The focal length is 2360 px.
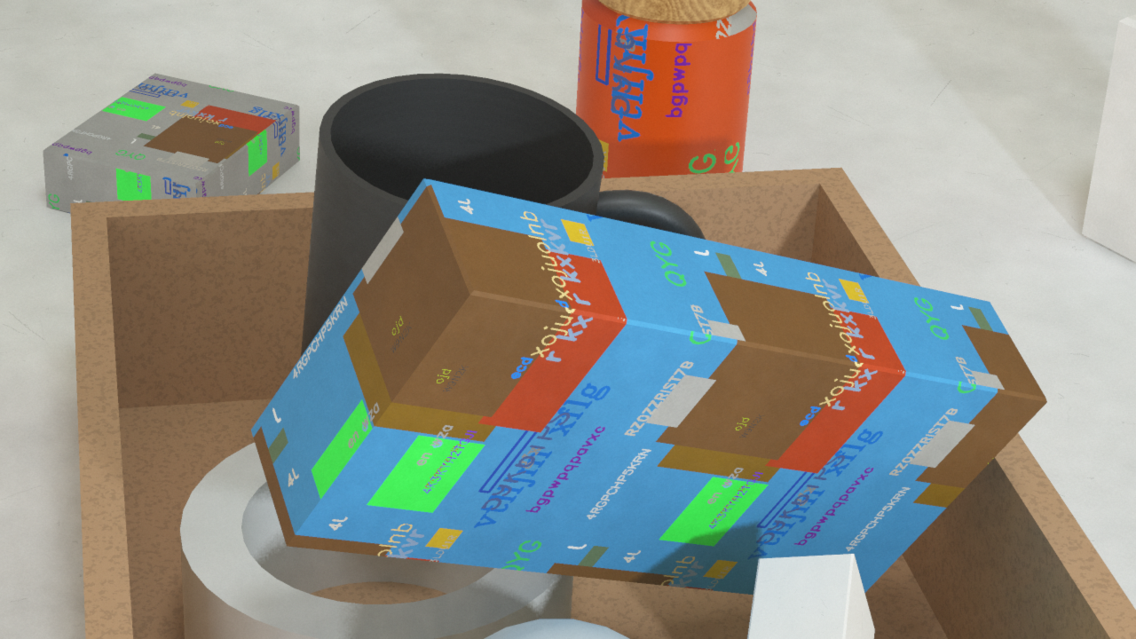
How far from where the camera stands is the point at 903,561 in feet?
2.412

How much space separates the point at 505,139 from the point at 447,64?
374 mm

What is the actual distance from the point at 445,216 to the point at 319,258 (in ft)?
0.468

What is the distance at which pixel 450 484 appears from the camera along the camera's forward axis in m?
0.553

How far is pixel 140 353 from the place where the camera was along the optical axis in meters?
0.782

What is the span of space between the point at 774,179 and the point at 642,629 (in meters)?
0.180

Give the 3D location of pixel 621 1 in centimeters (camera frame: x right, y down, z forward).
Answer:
(2.0, -11.7, 87.0)

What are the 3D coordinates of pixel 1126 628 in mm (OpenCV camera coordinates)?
(140, 77, 590)

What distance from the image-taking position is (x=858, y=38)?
110.6cm

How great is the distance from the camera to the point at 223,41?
3.507 ft

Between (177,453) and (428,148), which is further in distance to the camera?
(177,453)

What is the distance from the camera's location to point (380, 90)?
67.4 cm

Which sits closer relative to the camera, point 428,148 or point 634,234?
point 634,234

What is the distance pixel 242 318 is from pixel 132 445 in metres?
0.055

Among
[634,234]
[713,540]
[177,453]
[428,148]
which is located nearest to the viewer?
[634,234]

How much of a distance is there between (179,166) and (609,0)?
17.5 centimetres

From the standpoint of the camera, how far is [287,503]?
0.553m

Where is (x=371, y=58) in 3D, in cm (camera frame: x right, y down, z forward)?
(-8.8, -11.7, 106.0)

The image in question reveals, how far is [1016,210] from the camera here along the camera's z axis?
95.7 cm

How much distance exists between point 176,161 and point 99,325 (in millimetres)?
216

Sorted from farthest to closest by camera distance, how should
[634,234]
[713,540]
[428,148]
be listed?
[428,148] > [713,540] > [634,234]

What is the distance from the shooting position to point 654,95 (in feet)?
2.883
